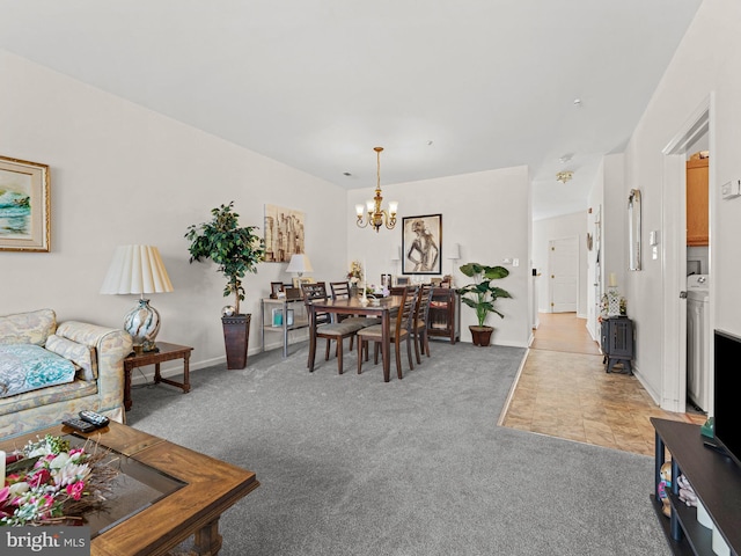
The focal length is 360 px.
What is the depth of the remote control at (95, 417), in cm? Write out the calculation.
Edges: (79, 412), (108, 424)
Real size across the line of sight ≈ 13.9 cm
Apparent size = √((108 - 79)² + (424 - 412)²) = 31 px
Depth = focal length × real size / apparent size = 360 × 13.9 / 31 = 161.4 cm
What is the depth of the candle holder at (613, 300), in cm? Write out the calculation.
Edges: (612, 287), (612, 316)
Real size across the line of sight ≈ 32.7 cm
Apparent size = 316 - 287 = 29 px
Depth = focal length × real size / apparent size = 360 × 32.7 / 29 = 405.9 cm
